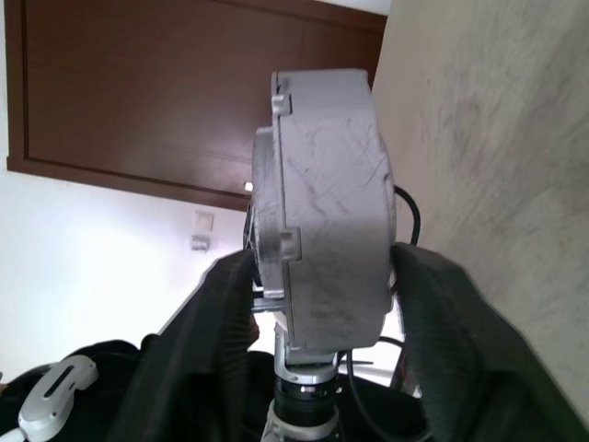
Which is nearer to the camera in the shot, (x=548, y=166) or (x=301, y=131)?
(x=301, y=131)

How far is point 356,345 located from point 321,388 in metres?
0.179

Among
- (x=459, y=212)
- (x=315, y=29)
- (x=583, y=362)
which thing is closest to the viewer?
(x=583, y=362)

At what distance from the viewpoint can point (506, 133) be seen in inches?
9.89

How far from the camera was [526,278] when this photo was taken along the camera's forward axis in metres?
0.214

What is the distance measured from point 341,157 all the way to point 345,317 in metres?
0.045

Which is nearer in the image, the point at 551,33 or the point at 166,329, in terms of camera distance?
the point at 166,329

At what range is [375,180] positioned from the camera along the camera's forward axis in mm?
97

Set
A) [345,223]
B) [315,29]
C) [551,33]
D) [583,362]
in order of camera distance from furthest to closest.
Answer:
[315,29] > [551,33] > [583,362] > [345,223]

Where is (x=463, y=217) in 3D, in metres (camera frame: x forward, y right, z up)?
(0.293, 0.142, 0.002)

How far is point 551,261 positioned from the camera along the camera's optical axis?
197mm

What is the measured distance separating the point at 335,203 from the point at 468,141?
0.253 meters

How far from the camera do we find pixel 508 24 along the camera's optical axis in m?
0.268

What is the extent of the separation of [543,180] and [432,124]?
0.615 ft

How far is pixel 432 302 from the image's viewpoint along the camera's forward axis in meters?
0.074

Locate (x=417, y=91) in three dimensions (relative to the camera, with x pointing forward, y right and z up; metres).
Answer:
(0.438, 0.157, 0.155)

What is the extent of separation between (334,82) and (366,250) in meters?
0.054

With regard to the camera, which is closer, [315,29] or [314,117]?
[314,117]

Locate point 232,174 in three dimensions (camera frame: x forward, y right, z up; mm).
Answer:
(1230, -187, 153)

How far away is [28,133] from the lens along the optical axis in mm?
1214

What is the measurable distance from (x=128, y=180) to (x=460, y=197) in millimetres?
1176

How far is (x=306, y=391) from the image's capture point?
0.265 m

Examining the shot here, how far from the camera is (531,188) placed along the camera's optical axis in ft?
0.718
